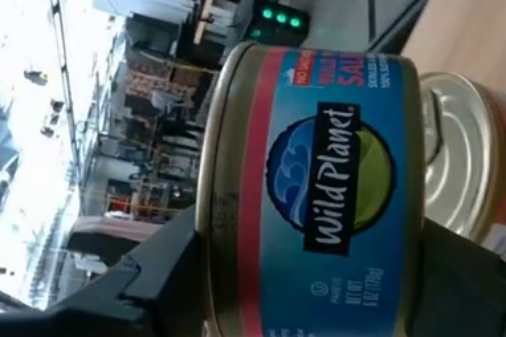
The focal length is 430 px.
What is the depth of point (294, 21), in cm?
346.2
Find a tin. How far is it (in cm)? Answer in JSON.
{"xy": [310, 189], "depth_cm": 8.7}
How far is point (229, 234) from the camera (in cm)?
8.7
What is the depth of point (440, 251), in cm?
7.8
